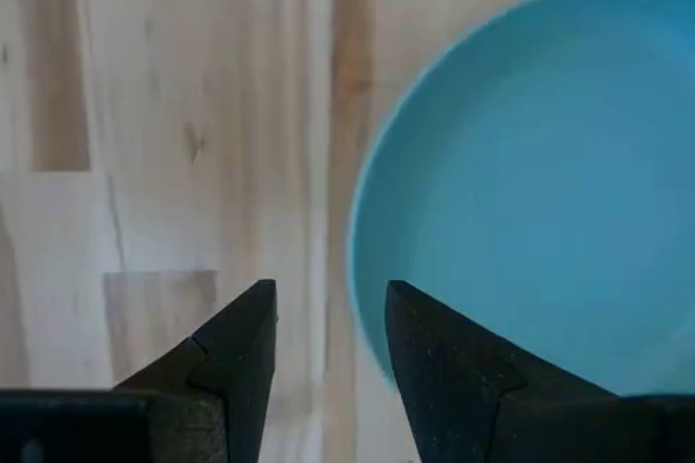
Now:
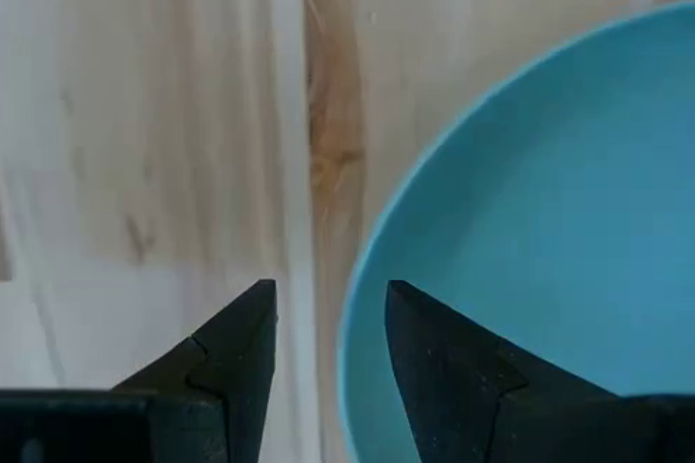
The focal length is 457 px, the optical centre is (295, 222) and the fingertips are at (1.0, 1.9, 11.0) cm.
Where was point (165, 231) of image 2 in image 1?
[216, 141]
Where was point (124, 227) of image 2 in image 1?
[184, 134]
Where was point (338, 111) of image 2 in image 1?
[353, 48]
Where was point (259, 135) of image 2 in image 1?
[293, 66]
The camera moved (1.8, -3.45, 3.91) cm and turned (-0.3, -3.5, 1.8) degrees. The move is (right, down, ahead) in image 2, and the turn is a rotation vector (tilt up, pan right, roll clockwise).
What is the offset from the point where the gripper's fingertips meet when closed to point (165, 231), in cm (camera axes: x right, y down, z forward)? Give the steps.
In image 1: (216, 141)
Lens distortion: small
Without the rotation = (216, 141) rotated by (0.3, 3.5, -1.8) degrees = (242, 141)
Disparity in y = 141 − 231 = -90 px
Pixels from centre = 141 − 222 = -81 px
Depth = (focal length × move down − pixels from centre × move ahead) ÷ disparity = (457 × (-3.45) − (-81) × 3.91) ÷ (-90) = (-1576.65 − (-316.71)) ÷ (-90) = -1259.94 ÷ (-90) = 14.0 cm
Right of the camera = (x − centre x) × depth ÷ focal length = (165 − 295) × 14.0 ÷ 457 = -4.0 cm
Down from the camera = (y − centre y) × depth ÷ focal length = (231 − 222) × 14.0 ÷ 457 = 0.3 cm
From the fingertips = (right, down, depth) − fingertips = (-4.0, 0.3, 14.0) − (1.0, 1.9, 11.0) = (-5.0, -1.6, 3.0) cm
Between the fingers? no
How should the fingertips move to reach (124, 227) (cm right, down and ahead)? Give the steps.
In image 1: (184, 134)
Lens distortion: small
Without the rotation = (184, 134) rotated by (0.3, 3.5, -1.8) degrees = (210, 136)
Disparity in y = 136 − 227 = -91 px
Pixels from centre = 136 − 222 = -86 px
Depth = (focal length × move down − pixels from centre × move ahead) ÷ disparity = (457 × (-3.45) − (-86) × 3.91) ÷ (-91) = (-1576.65 − (-336.26)) ÷ (-91) = -1240.39 ÷ (-91) = 13.6 cm
Right of the camera = (x − centre x) × depth ÷ focal length = (124 − 295) × 13.6 ÷ 457 = -5.1 cm
Down from the camera = (y − centre y) × depth ÷ focal length = (227 − 222) × 13.6 ÷ 457 = 0.1 cm
From the fingertips = (right, down, depth) − fingertips = (-5.1, 0.1, 13.6) − (1.0, 1.9, 11.0) = (-6.1, -1.8, 2.6) cm
Between the fingers? no
